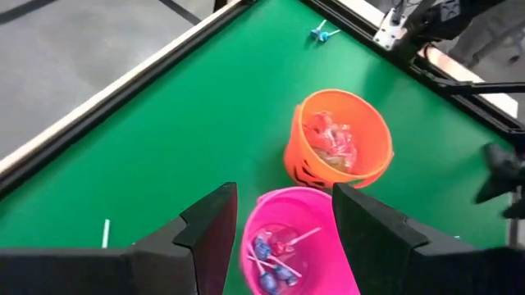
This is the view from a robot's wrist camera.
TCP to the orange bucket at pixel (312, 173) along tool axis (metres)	0.252
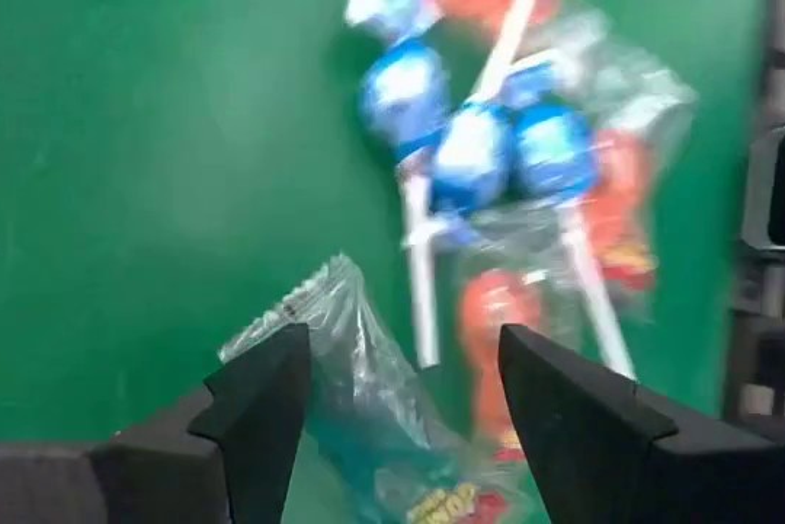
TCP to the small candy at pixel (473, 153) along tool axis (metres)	0.023
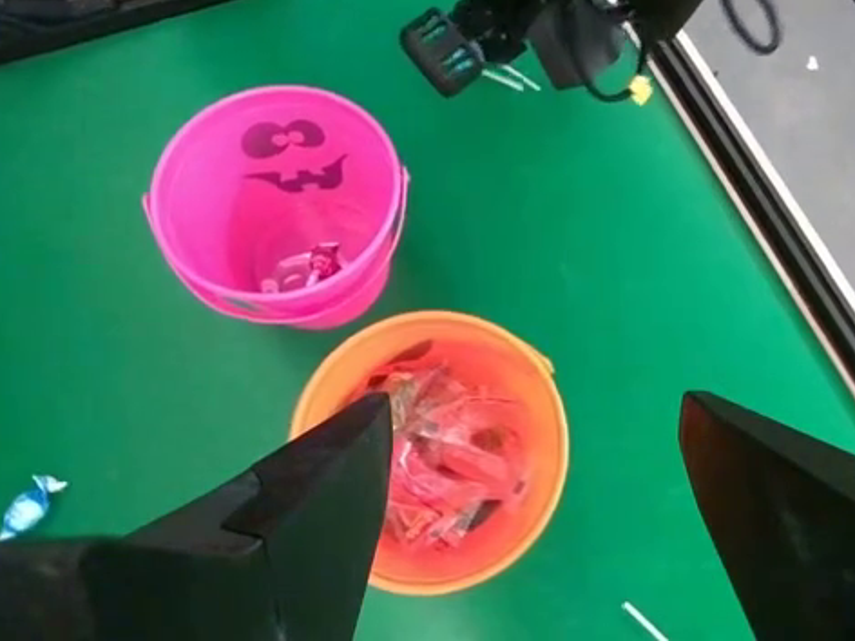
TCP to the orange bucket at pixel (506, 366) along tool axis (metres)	0.220
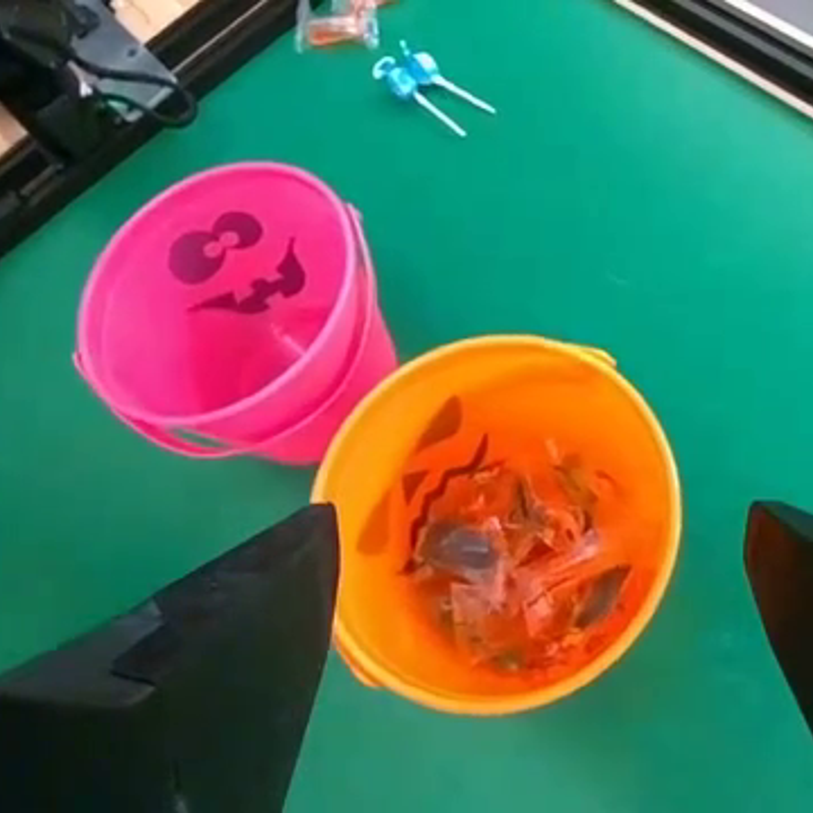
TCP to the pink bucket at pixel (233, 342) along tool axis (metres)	0.343
